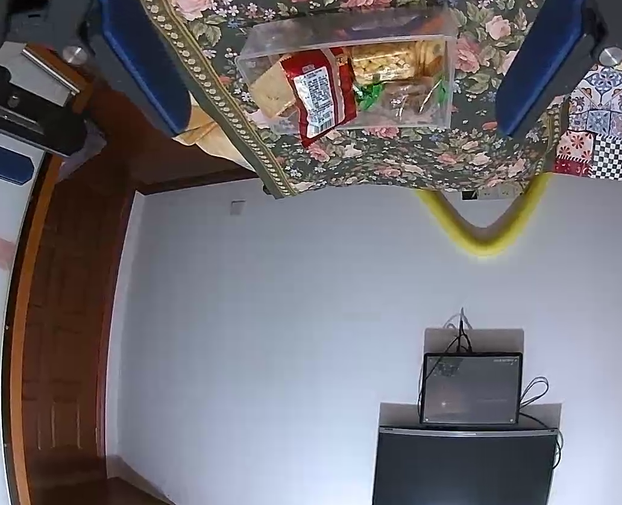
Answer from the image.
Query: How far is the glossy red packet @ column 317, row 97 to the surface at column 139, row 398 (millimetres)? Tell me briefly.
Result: Around 2183mm.
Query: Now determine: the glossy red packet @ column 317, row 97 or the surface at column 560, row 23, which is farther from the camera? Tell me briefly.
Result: The glossy red packet @ column 317, row 97 is farther.
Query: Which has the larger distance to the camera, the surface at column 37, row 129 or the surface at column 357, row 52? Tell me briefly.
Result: I'd go with the surface at column 357, row 52.
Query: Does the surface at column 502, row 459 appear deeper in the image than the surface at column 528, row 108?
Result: yes
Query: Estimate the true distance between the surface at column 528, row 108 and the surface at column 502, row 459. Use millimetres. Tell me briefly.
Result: roughly 1481mm
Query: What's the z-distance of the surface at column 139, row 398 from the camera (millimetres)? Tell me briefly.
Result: About 1971mm from the camera.
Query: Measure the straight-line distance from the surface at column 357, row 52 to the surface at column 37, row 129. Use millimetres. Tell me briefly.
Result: My estimate is 343mm.
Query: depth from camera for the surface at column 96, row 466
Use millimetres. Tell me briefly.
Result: Looks like 1786mm.
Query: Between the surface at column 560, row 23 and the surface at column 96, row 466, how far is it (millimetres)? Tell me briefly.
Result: About 2671mm apart.
